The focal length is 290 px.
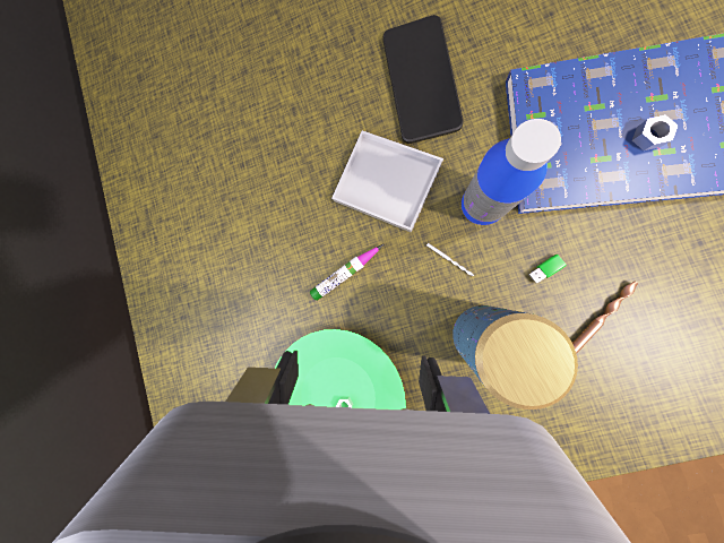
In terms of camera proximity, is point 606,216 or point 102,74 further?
point 102,74

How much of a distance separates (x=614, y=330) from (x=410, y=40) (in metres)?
0.40

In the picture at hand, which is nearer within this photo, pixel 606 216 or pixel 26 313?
pixel 606 216

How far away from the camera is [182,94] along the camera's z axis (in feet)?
1.33

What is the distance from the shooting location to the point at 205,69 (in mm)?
401

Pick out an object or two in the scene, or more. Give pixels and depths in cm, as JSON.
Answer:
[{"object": "USB stick", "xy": [548, 268], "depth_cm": 30.1}, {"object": "bottle", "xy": [510, 171], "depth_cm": 20.9}, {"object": "can", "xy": [517, 355], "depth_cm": 19.6}, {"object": "plate", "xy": [345, 372], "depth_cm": 33.4}, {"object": "marker", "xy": [342, 274], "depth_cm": 33.2}, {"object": "tray", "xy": [387, 180], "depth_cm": 34.2}]

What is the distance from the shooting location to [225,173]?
384 mm

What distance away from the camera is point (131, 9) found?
431 mm

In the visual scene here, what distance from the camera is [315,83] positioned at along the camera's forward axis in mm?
371

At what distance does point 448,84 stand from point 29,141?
23.50 inches

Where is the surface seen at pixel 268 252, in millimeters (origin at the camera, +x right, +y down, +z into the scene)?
(-120, -24, 366)

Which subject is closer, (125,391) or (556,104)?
(556,104)

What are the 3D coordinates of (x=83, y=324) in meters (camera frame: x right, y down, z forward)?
(-0.401, 0.076, 0.410)

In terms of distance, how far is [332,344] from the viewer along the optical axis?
331 mm

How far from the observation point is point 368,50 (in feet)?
1.19

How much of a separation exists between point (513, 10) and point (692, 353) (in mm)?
417

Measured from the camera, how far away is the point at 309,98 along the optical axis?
14.59 inches

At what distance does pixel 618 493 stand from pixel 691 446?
3.552 ft
